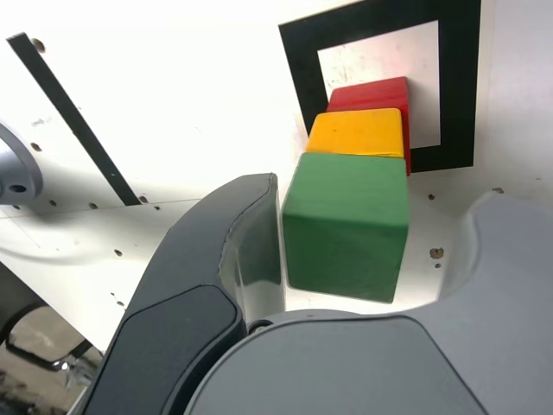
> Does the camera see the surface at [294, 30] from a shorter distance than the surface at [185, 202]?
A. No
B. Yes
B. Yes
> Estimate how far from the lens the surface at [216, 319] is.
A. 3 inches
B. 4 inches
A. 3 inches
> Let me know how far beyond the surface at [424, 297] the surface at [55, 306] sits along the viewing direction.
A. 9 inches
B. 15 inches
A. 9 inches
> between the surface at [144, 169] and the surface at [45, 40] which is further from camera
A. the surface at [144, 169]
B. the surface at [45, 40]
A. the surface at [144, 169]
